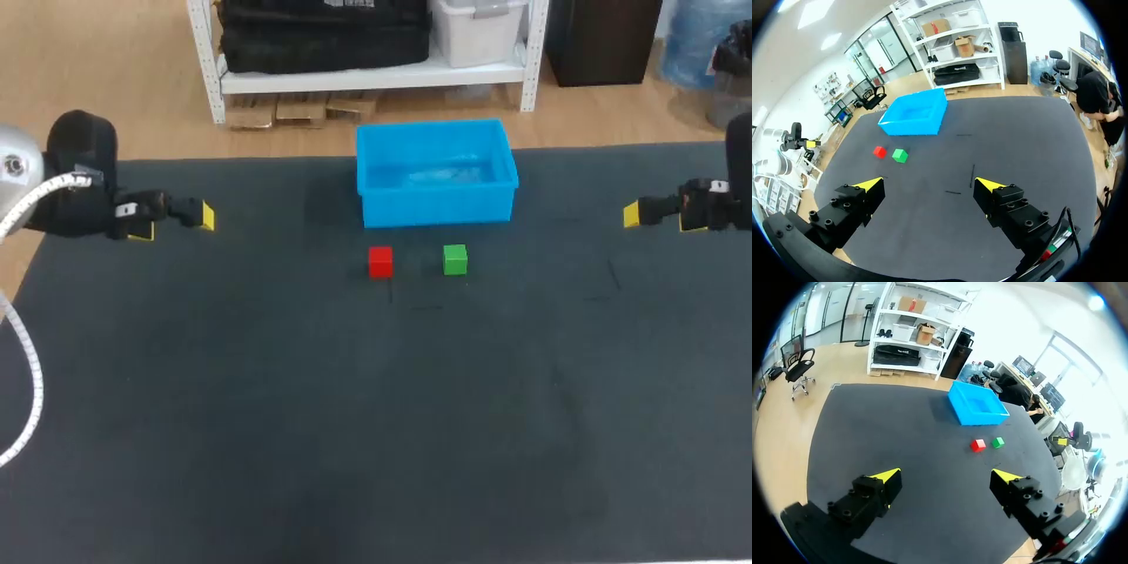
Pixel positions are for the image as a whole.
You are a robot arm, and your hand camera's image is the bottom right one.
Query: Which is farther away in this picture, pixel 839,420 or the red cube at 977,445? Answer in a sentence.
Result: Between pixel 839,420 and the red cube at 977,445, the more distant from the lens is the red cube at 977,445.
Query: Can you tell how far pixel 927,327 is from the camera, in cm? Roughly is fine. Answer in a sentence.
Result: The distance from the camera to pixel 927,327 is 118 cm.
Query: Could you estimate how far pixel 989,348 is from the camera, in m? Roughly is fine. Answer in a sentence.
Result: The estimated depth of pixel 989,348 from the camera is 2.00 m.
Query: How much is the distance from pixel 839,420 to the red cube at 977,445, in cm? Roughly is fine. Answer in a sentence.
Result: Pixel 839,420 and the red cube at 977,445 are 40 cm apart.
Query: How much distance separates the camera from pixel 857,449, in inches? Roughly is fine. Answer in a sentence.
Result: The range from the camera to pixel 857,449 is 9 in.
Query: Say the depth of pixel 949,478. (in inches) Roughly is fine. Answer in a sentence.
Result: The z-distance from the camera to pixel 949,478 is 11 in.
